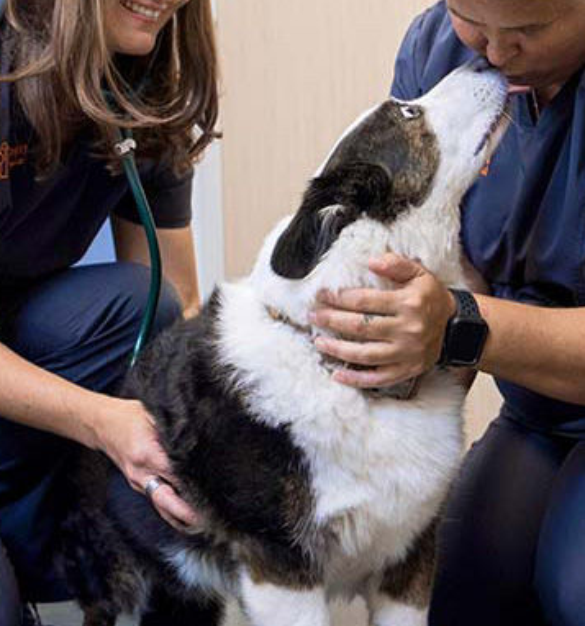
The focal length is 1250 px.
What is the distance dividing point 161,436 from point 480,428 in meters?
1.60

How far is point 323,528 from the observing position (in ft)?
4.82

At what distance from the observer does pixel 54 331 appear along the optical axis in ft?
6.38

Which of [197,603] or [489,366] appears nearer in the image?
[489,366]

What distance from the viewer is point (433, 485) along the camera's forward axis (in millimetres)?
1507

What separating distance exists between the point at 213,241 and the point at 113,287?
174 centimetres

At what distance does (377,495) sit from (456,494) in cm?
55

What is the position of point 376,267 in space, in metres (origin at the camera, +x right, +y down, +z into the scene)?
(0.10, -0.05, 1.43)

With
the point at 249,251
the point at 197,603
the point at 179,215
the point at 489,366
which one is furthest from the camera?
the point at 249,251

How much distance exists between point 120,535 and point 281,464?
0.41m

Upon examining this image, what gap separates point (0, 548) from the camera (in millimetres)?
1774

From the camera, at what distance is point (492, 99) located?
1576 mm

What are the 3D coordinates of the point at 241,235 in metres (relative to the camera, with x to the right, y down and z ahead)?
(-0.15, -0.23, 3.67)

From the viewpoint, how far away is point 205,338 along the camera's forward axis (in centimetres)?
161

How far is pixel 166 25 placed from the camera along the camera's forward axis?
190cm

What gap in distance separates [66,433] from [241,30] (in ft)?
7.29

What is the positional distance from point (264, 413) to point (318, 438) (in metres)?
0.07

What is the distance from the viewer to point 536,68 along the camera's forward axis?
5.16ft

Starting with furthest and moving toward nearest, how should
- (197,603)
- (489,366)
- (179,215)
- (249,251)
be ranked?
(249,251) → (179,215) → (197,603) → (489,366)

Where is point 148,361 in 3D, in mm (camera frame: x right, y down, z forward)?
(-200, 67, 1756)

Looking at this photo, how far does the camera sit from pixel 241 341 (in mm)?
1550

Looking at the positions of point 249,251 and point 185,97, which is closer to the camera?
point 185,97

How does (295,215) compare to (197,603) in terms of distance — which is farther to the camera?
(197,603)
